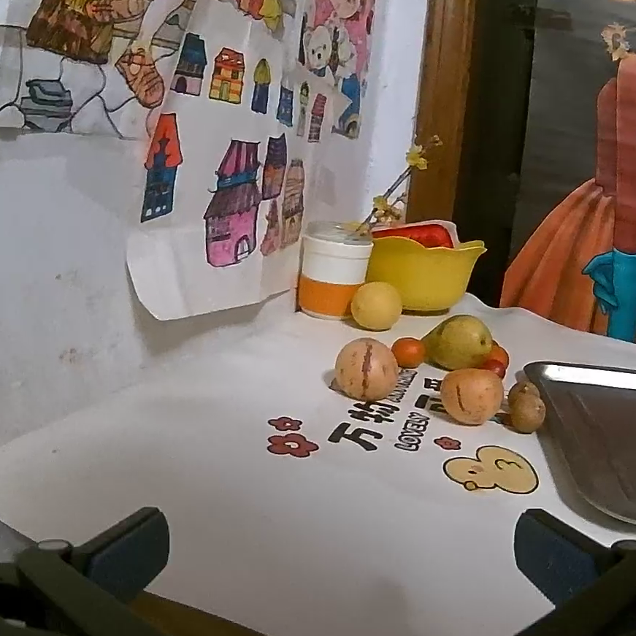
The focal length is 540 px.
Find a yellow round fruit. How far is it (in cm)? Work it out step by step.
Pixel: (375, 304)
Endpoints: (351, 304), (401, 309)
Span in the image = √((401 - 351)² + (309 - 304)²) = 50 px
Actual span ≈ 5.8 cm
Depth = focal length × actual span / span in the image = 540 × 5.8 / 50 = 62.6 cm
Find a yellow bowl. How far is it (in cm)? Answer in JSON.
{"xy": [425, 274], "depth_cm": 67.4}
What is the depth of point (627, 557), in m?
0.089
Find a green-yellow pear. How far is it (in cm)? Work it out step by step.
Pixel: (458, 341)
Endpoints: (425, 347), (492, 337)
Span in the image = √((492 - 425)² + (347 - 337)²) = 68 px
Actual span ≈ 6.5 cm
Depth = focal length × actual span / span in the image = 540 × 6.5 / 68 = 51.6 cm
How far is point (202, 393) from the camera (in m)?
0.384
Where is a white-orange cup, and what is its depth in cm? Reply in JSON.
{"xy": [335, 270], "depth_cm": 61.9}
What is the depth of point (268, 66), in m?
0.433
